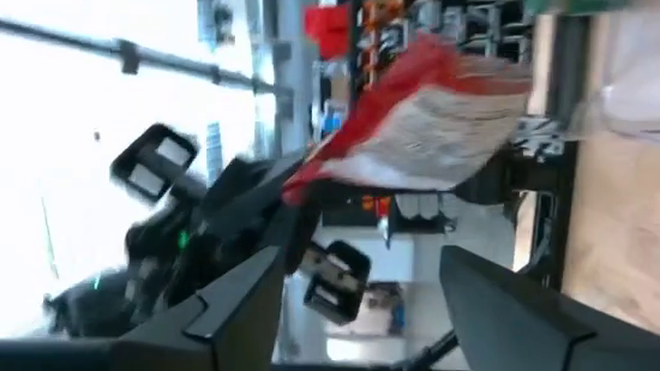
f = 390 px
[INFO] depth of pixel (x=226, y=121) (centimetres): 415.4
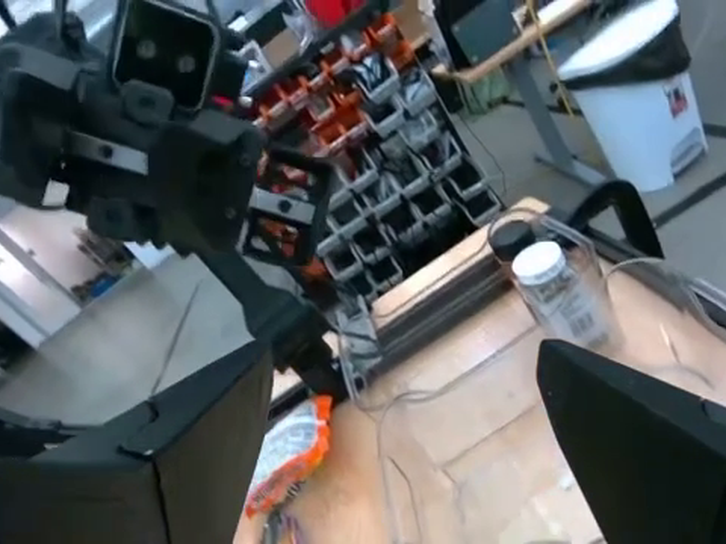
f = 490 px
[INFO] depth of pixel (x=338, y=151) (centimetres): 214.4
